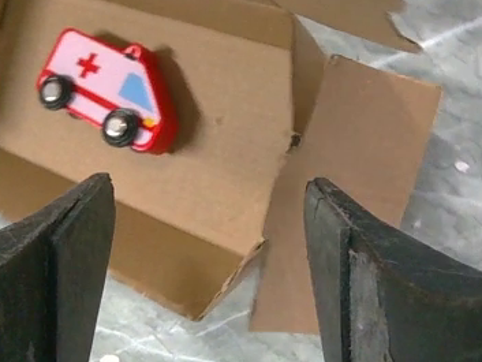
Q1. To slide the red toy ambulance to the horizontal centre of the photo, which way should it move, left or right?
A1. right

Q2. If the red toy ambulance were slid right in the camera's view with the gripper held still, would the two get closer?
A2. yes

